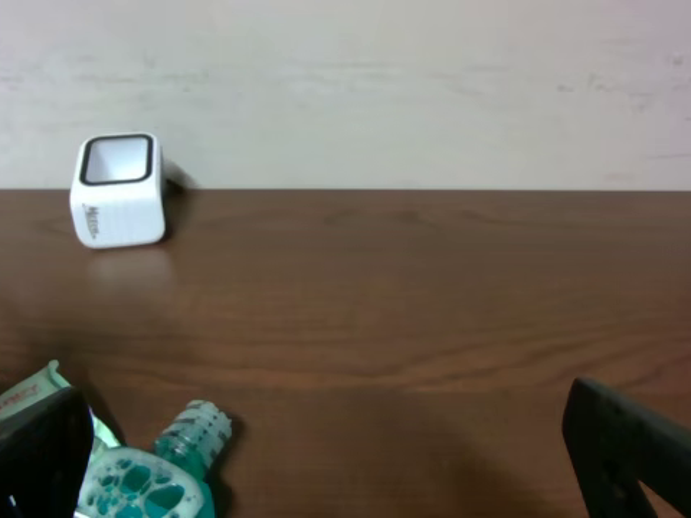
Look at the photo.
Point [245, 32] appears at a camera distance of 19.8 inches.
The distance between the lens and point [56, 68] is 20.4 inches.
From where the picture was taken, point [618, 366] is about 13.5 inches away.
